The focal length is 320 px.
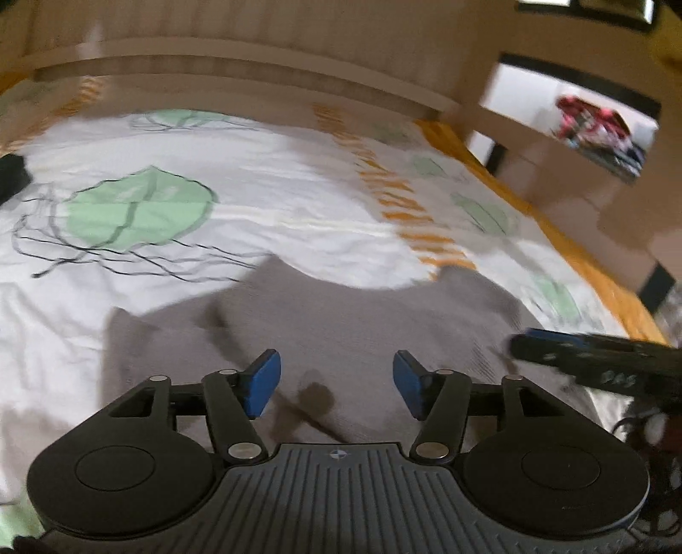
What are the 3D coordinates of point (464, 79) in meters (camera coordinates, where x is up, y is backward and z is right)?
(0.877, -1.064, 0.543)

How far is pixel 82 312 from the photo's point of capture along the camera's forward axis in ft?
0.652

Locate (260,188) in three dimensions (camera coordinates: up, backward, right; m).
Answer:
(0.145, -0.454, -0.115)

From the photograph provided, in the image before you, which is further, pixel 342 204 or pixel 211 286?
pixel 342 204

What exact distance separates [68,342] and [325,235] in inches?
12.13

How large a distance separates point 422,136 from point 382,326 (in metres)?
1.001

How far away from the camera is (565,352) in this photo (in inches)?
5.89

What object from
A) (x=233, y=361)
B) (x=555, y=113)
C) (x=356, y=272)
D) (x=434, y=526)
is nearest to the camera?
(x=434, y=526)

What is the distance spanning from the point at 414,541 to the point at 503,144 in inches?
47.38

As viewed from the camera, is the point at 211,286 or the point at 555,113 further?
the point at 555,113

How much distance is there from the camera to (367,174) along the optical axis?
60.3 cm

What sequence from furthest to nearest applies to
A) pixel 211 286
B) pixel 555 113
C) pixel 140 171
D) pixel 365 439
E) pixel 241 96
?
1. pixel 555 113
2. pixel 241 96
3. pixel 140 171
4. pixel 211 286
5. pixel 365 439

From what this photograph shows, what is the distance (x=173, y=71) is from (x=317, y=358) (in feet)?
3.767

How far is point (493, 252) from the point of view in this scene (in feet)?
1.598

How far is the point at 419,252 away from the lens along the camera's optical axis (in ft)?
1.393

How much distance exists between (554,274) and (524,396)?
1.861 ft

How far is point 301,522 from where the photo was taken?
42 mm

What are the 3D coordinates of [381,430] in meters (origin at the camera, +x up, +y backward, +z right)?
(-0.090, -0.181, 0.028)

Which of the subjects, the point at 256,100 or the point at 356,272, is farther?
the point at 256,100

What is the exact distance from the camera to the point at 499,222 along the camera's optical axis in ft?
2.013

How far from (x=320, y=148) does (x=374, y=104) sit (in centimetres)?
62.0

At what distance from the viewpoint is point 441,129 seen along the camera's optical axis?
1042 millimetres

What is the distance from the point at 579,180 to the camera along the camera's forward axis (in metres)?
0.669
